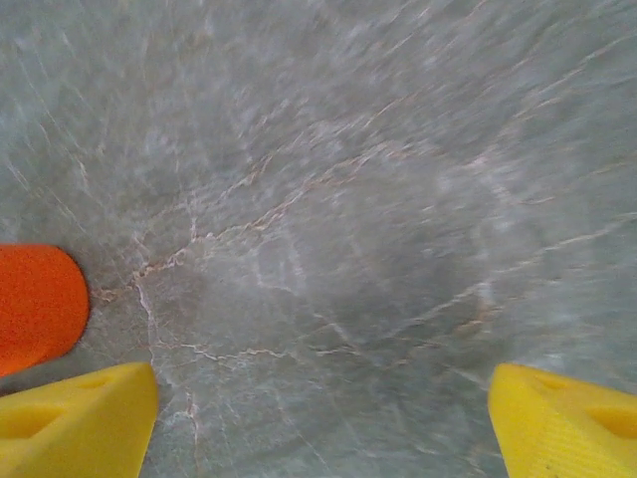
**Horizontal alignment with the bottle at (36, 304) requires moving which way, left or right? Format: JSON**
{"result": "left"}

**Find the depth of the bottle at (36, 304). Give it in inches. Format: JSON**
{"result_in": 5.8}

